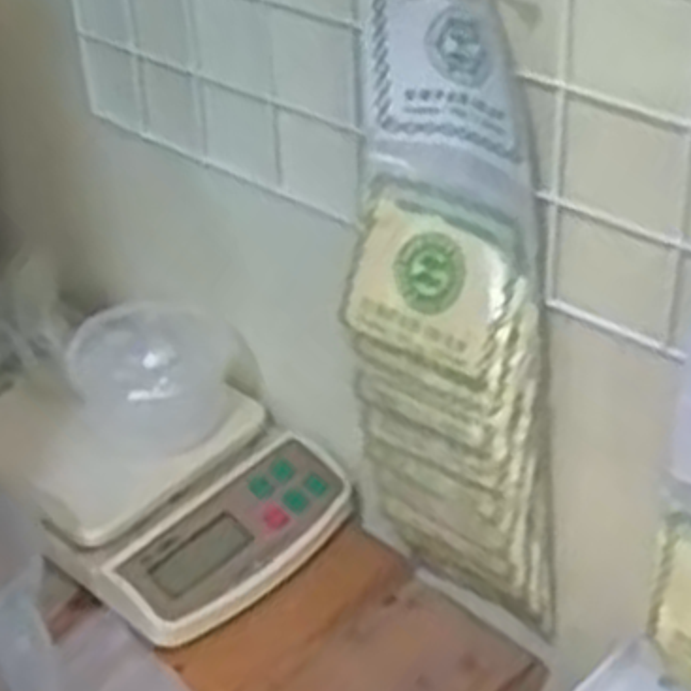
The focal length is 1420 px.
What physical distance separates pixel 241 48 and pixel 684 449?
0.29 metres

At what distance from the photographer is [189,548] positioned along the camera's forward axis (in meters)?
0.81

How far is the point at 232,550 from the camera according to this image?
815mm

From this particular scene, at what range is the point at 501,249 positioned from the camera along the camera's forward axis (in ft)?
2.14

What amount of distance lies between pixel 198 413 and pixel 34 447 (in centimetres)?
11.1

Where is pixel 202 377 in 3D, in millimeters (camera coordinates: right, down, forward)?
(-85, 19, 840)

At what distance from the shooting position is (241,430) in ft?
2.79

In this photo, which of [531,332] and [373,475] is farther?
[373,475]

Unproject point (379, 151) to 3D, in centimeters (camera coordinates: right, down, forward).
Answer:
(1.6, -9.2, 67.6)

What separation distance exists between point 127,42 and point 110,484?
0.860 ft

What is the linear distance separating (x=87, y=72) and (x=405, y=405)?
0.882ft

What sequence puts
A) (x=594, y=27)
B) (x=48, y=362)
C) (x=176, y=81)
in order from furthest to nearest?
1. (x=48, y=362)
2. (x=176, y=81)
3. (x=594, y=27)

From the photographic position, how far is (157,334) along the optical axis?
2.855 ft

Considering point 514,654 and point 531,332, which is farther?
point 514,654

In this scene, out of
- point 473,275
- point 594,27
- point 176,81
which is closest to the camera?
point 594,27

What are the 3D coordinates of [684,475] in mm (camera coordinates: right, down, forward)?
(147, 56, 654)

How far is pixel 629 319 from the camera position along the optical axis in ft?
2.17

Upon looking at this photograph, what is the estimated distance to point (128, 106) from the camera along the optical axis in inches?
31.65

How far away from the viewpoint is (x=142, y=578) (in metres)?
0.78

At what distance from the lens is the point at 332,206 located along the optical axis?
2.598 feet

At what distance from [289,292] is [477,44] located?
326mm

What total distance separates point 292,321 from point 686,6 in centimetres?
41.8

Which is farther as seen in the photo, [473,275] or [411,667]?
[411,667]
